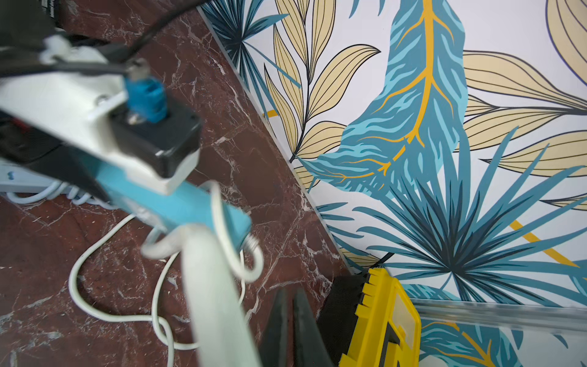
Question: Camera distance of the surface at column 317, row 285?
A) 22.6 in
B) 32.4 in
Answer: A

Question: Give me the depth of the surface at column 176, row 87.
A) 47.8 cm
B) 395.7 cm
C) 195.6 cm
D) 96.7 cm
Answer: A

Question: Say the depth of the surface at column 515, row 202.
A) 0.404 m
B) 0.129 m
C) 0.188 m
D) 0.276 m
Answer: A

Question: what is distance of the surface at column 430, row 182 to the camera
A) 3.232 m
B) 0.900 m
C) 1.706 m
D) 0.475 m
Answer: D

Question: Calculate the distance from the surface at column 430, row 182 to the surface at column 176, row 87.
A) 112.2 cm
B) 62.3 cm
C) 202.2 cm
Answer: B

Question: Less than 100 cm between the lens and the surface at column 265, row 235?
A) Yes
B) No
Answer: A

